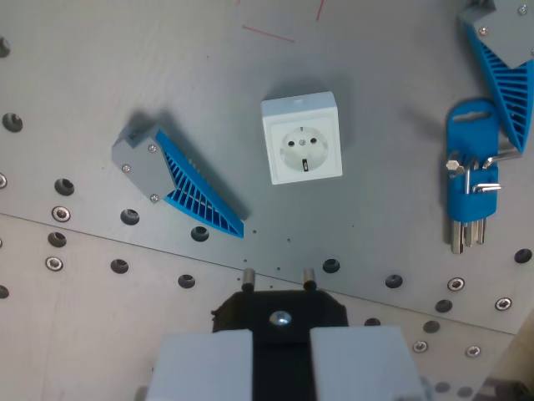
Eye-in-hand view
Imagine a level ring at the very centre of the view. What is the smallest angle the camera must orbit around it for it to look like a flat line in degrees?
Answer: 64
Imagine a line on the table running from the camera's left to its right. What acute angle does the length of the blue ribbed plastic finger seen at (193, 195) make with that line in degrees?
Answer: 53
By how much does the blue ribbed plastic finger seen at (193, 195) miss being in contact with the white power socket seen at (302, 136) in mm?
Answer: 57
